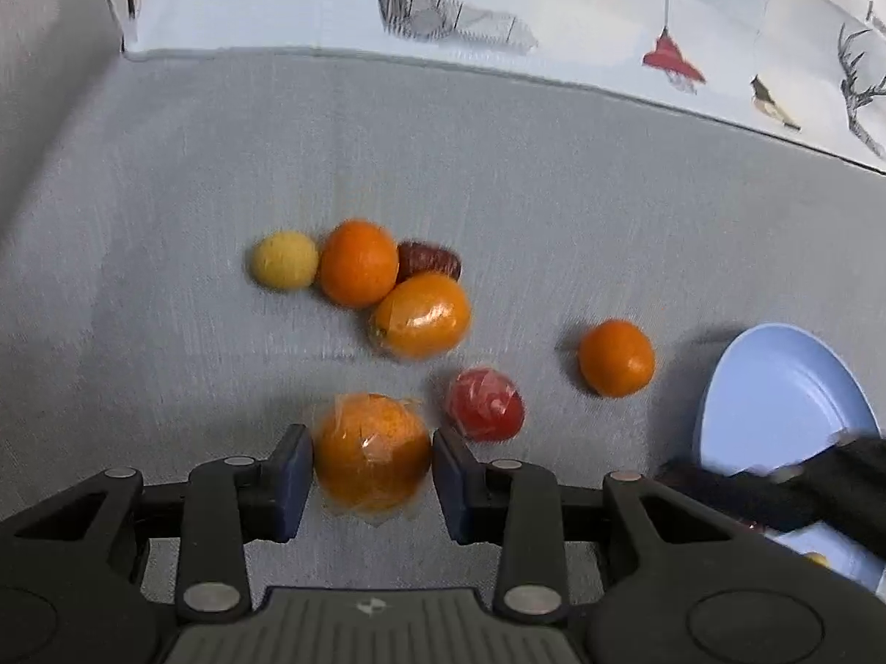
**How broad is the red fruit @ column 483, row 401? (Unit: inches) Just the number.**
1.3

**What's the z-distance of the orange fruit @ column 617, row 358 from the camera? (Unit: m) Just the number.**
0.240

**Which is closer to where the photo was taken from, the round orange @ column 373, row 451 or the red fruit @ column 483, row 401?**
round orange

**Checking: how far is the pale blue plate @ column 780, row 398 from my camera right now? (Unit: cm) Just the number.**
27.1

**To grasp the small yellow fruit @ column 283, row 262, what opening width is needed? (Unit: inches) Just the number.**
1.2

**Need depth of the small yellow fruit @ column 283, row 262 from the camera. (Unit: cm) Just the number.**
23.4

